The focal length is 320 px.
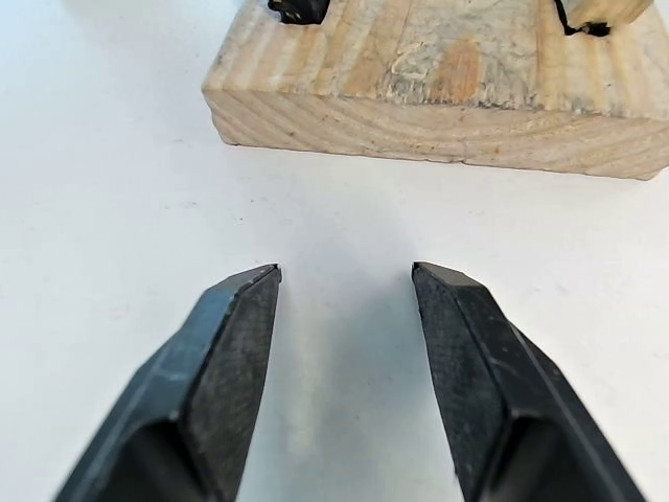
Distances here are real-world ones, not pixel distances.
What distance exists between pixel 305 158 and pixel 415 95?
4.7cm

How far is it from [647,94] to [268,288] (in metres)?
0.13

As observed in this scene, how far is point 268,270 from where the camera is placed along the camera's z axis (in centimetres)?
9.2

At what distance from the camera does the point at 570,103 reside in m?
0.10

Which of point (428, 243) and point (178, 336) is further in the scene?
point (428, 243)

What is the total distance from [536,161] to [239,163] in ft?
0.37

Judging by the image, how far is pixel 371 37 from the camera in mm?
115

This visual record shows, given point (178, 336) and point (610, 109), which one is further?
point (610, 109)

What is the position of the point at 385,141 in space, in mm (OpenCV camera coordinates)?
(17, -45, 118)

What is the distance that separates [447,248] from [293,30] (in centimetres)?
10.0

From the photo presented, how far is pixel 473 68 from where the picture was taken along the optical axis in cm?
10.5

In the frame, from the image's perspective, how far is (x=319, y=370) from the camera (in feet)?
0.31

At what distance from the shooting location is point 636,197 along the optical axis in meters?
0.11

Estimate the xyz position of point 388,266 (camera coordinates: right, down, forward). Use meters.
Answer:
(0.016, 0.001, 0.106)

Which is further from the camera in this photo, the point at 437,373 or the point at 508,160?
the point at 508,160

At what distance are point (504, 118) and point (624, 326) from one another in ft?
0.24

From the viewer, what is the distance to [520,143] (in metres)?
0.11

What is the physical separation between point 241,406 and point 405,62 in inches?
4.56

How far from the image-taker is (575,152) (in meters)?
0.11

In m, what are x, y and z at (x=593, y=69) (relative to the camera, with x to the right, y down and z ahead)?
(0.082, -0.063, 0.102)

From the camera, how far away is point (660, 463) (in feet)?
0.27
